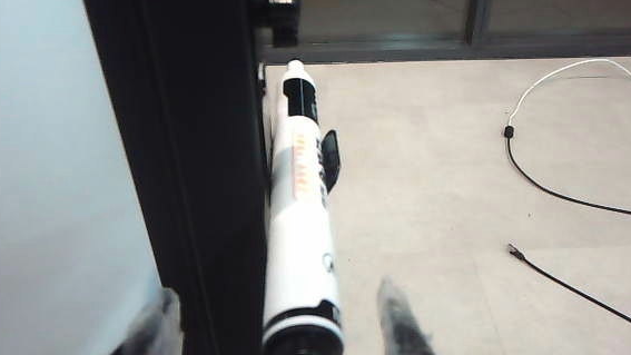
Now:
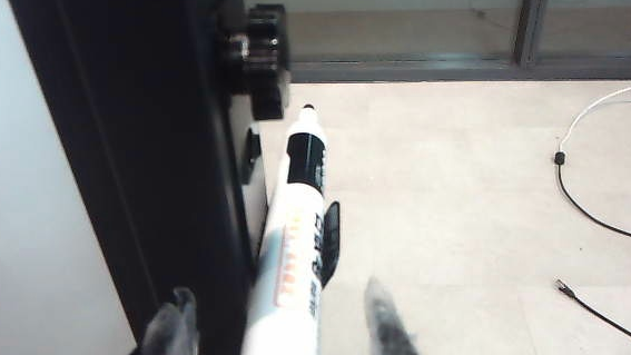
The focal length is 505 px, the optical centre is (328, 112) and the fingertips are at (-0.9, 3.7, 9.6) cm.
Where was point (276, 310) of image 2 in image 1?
[296, 202]
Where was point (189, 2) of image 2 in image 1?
out of view
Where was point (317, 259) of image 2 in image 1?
[322, 171]
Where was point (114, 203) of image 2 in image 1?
[154, 125]
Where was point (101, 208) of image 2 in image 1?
[137, 140]
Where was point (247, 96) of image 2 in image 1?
[269, 28]
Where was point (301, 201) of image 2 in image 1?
[302, 128]
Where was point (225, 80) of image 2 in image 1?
[252, 16]
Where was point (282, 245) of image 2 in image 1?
[292, 159]
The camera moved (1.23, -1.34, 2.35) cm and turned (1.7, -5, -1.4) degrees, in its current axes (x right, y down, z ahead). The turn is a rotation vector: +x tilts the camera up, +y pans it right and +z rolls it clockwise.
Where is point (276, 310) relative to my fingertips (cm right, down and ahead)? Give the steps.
Same point in image 1: (296, 202)
Lens distortion: small
With the camera's turn undone = (296, 202) rotated by (-1.7, 5, 1.4) degrees = (338, 217)
Parallax in y = 217 - 310 = -93 px
Pixels from centre = 217 - 112 = 105 px
Depth = (focal length × move down - pixels from centre × move ahead) / parallax = (505 × (-1.34) - 105 × 2.35) / (-93) = (-676.7 - 246.75) / (-93) = -923.45 / (-93) = 9.9 cm
Right of the camera = (x - centre x) × depth / focal length = (276 - 328) × 9.9 / 505 = -1.0 cm
Down from the camera = (y - centre y) × depth / focal length = (310 - 112) × 9.9 / 505 = 3.9 cm
Offset = (right, down, depth) - fingertips = (-1.0, 3.9, 9.9) - (-0.9, 3.7, 9.6) = (-0.1, 0.2, 0.3) cm
Between the fingers? yes
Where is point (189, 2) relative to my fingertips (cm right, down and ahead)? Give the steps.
Same point in image 1: out of view, so can't triangulate
Estimated depth ≈ 7.6 cm
Right of the camera = (x - centre x) × depth / focal length = (189 - 328) × 7.6 / 505 = -2.1 cm
Down from the camera = (y - centre y) × depth / focal length = (2 - 112) × 7.6 / 505 = -1.7 cm
Offset = (right, down, depth) - fingertips = (-2.1, -1.7, 7.6) - (-0.9, 3.7, 9.6) = (-1.2, -5.4, -2.0) cm
Between the fingers? no
